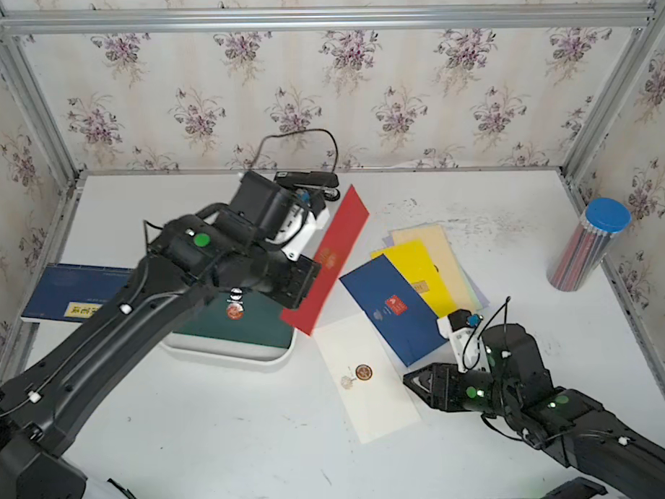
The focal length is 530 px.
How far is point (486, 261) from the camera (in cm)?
108.0
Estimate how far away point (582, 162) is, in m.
1.23
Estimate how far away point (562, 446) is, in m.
0.61
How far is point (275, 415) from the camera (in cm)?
87.4
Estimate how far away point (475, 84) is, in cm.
111.6
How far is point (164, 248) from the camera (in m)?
0.51
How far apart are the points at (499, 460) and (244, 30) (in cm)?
87.6
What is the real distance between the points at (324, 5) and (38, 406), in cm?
82.3
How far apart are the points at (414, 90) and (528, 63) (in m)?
0.23
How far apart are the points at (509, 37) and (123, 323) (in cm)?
92.8
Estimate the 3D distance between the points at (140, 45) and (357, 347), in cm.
71.3
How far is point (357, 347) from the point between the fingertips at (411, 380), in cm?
13.1
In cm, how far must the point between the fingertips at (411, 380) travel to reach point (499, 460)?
18.1
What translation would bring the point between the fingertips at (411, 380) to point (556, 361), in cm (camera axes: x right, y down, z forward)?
27.7, -0.6, 9.1
